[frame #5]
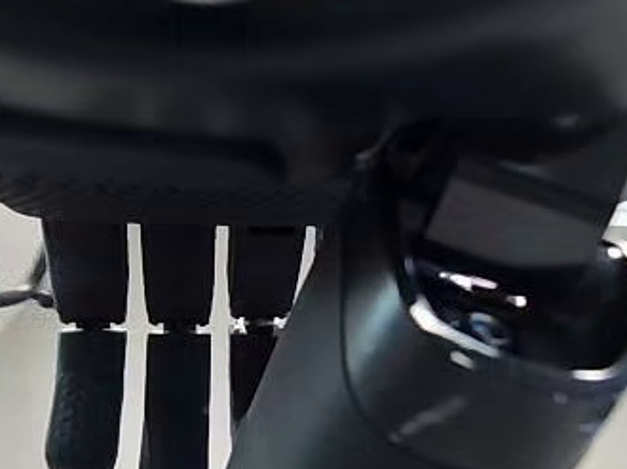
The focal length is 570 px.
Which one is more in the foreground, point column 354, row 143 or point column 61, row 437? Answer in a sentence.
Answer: Between point column 61, row 437 and point column 354, row 143, the nearer to the camera turns out to be point column 354, row 143.
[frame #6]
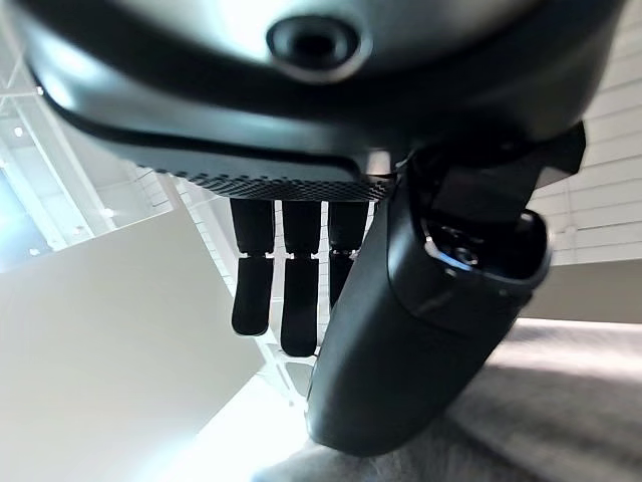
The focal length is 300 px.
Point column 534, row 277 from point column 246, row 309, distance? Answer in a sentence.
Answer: The distance from point column 534, row 277 to point column 246, row 309 is 11.6 centimetres.
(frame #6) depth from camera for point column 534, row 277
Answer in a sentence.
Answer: The camera sees point column 534, row 277 at a depth of 5.8 centimetres.
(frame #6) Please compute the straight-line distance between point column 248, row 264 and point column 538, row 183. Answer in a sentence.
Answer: The direct distance between point column 248, row 264 and point column 538, row 183 works out to 11.8 centimetres.
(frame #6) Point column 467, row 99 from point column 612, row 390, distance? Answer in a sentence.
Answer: Point column 612, row 390 lies at a distance from point column 467, row 99 of about 13.4 centimetres.
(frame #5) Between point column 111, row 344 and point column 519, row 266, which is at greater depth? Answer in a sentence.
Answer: Out of point column 111, row 344 and point column 519, row 266, the one further from the camera is point column 111, row 344.
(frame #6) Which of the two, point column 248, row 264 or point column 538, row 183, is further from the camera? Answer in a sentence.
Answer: As for point column 248, row 264 and point column 538, row 183, the farther away is point column 248, row 264.
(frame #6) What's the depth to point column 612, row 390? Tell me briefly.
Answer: Point column 612, row 390 sits 11.7 centimetres from the camera.
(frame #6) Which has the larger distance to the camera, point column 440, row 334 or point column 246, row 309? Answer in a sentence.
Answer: From the camera's viewpoint, the farther of point column 440, row 334 and point column 246, row 309 is point column 246, row 309.
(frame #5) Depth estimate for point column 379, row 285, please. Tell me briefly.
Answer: The depth of point column 379, row 285 is 6.3 centimetres.
